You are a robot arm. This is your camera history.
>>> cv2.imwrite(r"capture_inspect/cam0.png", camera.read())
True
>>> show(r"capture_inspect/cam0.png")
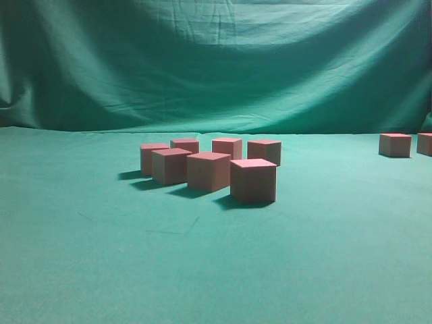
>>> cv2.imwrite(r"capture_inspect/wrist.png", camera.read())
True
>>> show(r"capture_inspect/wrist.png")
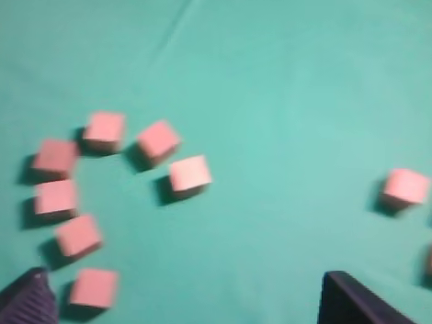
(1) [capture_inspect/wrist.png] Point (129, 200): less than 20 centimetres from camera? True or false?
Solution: False
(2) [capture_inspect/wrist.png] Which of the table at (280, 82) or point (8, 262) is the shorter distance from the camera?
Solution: point (8, 262)
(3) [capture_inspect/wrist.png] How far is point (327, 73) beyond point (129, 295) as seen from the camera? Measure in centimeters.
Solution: 10.3
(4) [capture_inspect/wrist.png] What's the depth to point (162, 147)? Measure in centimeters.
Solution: 44.1
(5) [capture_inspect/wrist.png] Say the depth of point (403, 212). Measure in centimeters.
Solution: 46.9
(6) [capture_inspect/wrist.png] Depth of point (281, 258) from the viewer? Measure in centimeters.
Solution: 44.4
